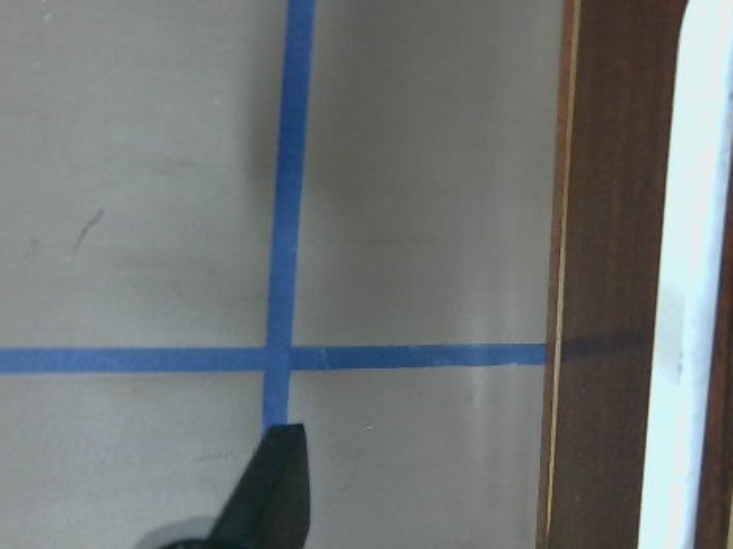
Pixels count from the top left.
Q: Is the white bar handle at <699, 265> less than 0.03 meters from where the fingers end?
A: Nope
